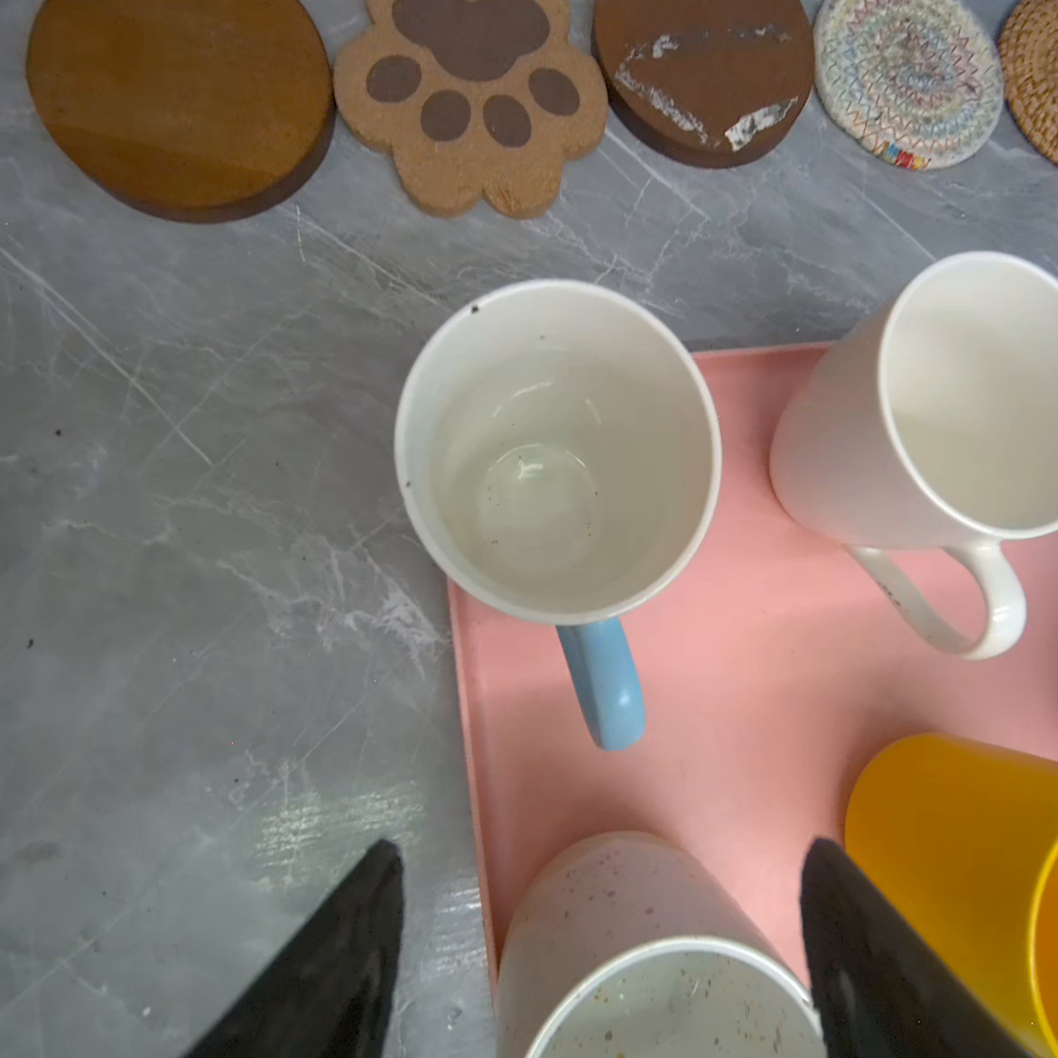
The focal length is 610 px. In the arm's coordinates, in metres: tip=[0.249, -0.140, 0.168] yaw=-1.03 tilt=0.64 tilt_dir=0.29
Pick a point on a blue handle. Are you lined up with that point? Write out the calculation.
Blue handle: at (599, 656)
Where the gripper would land if it went straight down: (530, 730)
Offset right in the image ≈ 0.011 m
Offset up in the image ≈ 0.031 m
Image right, in the arm's axes = (cos(yaw), sin(yaw)) = (cos(-1.03), sin(-1.03)) = (0.515, -0.857)
Image up, in the arm's axes = (-sin(yaw), cos(yaw)) = (0.857, 0.515)
Move = offset right × image right + offset up × image up = 0.011 × (0.515, -0.857) + 0.031 × (0.857, 0.515) = (0.032, 0.007) m
New position = tip + move = (0.249, -0.140) + (0.032, 0.007) = (0.281, -0.133) m
Length of the move = √(0.032² + 0.007²) = 0.033 m
Lined up (within 0.02 m)? 0.033 ≥ 0.02, so no
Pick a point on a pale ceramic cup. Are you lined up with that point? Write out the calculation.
Pale ceramic cup: at (972, 431)
Where the gripper would land if it went straight down: (530, 730)
Offset right in the image ≈ 0.165 m
Offset up in the image ≈ 0.107 m
Image right, in the arm's axes = (cos(yaw), sin(yaw)) = (cos(-1.03), sin(-1.03)) = (0.515, -0.857)
Image up, in the arm's axes = (-sin(yaw), cos(yaw)) = (0.857, 0.515)
Move = offset right × image right + offset up × image up = 0.165 × (0.515, -0.857) + 0.107 × (0.857, 0.515) = (0.177, -0.086) m
New position = tip + move = (0.249, -0.140) + (0.177, -0.086) = (0.426, -0.226) m
Length of the move = √(0.177² + (-0.086)²) = 0.197 m
Lined up (within 0.02 m)? 0.197 ≥ 0.02, so no
